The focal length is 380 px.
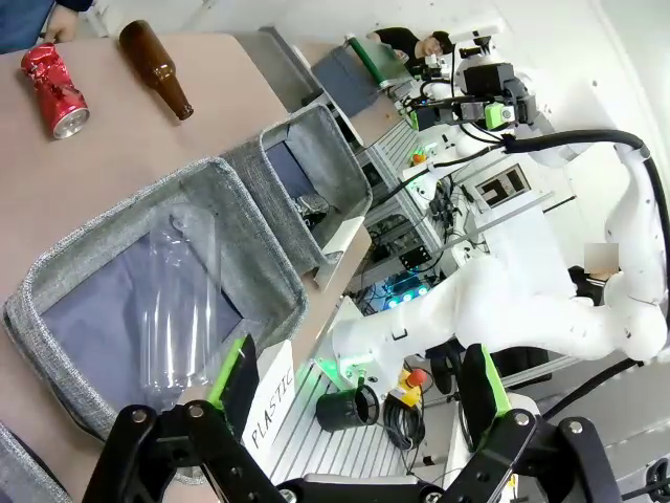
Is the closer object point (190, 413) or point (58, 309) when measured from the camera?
point (190, 413)

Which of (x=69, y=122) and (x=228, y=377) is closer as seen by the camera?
(x=228, y=377)

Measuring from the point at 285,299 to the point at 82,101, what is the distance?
1.170 feet

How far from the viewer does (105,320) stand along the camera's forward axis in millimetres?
301

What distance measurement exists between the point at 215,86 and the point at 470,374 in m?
0.671

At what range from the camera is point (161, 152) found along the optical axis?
0.459 meters

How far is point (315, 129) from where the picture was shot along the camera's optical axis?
2.184 feet

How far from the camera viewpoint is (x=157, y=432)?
0.087 metres

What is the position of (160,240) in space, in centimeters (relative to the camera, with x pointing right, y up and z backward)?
(-20.7, 3.5, -39.6)

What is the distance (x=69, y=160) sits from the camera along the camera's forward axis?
337mm

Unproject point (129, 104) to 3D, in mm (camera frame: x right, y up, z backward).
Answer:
(-300, 234, -438)

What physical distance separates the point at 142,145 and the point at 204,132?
0.128 metres

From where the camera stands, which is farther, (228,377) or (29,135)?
(29,135)

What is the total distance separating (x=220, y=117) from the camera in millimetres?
590

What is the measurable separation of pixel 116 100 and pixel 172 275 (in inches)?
10.68

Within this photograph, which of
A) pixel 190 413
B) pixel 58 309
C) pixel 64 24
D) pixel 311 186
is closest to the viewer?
pixel 190 413

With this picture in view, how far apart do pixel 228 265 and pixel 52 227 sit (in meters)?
0.210

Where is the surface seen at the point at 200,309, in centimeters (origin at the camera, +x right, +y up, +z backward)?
(-15.9, -4.3, -40.2)

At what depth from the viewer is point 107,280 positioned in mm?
322

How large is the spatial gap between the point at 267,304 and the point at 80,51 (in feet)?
1.517

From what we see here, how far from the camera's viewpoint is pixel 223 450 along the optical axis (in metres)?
0.080

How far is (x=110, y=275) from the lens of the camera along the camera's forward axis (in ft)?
1.076

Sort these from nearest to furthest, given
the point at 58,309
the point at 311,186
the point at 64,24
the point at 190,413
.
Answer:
the point at 190,413 < the point at 58,309 < the point at 64,24 < the point at 311,186
